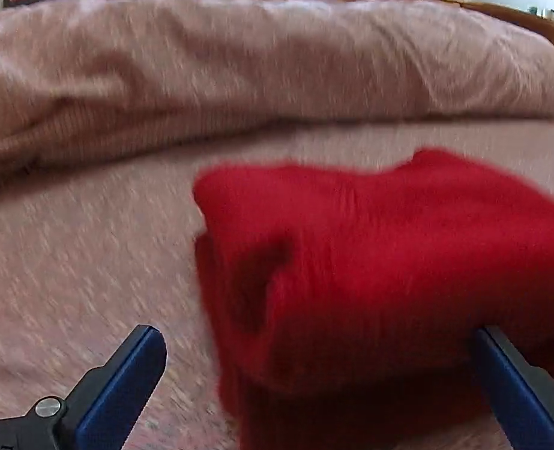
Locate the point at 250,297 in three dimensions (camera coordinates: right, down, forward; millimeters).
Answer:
(-9, 24, 122)

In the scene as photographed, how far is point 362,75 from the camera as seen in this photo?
42.5 centimetres

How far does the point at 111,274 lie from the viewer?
0.772ft

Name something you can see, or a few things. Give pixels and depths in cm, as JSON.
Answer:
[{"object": "rolled pink duvet", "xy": [222, 77], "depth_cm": 36.6}, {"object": "folded red knitted sweater", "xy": [396, 275], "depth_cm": 10.7}]

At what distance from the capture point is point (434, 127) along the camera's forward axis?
48.3cm

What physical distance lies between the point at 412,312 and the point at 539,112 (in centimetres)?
71.4

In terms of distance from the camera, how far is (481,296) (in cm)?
10.3

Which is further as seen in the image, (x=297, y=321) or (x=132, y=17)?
(x=132, y=17)

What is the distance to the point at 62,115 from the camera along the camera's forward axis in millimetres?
321

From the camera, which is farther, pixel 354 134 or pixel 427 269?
pixel 354 134

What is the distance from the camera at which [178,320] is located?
8.01 inches

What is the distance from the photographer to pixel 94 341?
0.612 ft

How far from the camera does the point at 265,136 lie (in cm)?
43.1

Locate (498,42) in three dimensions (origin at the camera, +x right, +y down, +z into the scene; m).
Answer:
(0.400, -0.341, 0.533)

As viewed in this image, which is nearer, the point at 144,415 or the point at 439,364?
the point at 439,364

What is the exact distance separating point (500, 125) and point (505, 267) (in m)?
0.54

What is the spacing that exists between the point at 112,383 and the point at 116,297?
0.15 meters

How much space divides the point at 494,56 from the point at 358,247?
59.7cm
